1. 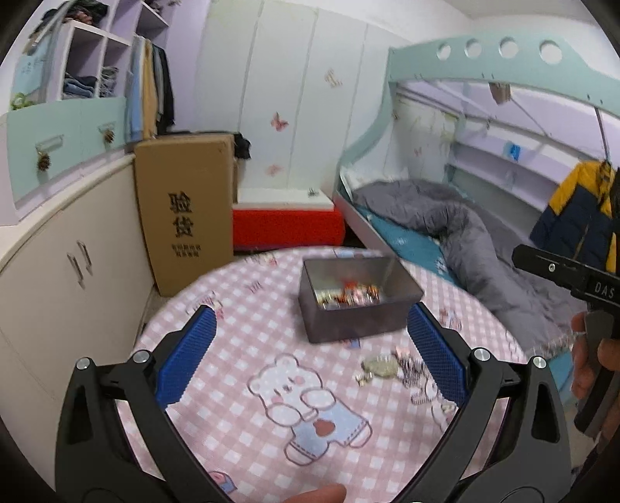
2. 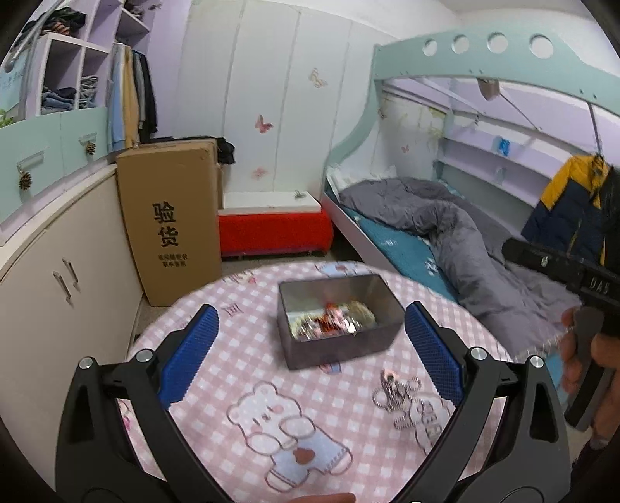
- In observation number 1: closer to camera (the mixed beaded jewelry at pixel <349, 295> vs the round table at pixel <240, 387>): the round table
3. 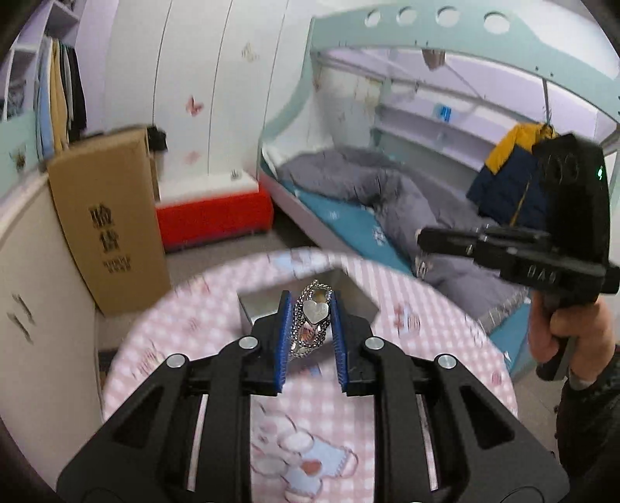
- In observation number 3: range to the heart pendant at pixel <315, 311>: 124 mm
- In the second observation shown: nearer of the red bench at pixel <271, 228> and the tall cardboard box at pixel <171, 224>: the tall cardboard box
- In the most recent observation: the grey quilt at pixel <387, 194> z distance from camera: 1193 mm
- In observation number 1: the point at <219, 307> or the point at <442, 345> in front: the point at <442, 345>
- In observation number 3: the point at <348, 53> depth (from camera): 1483 mm
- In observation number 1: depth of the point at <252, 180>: 1681 mm
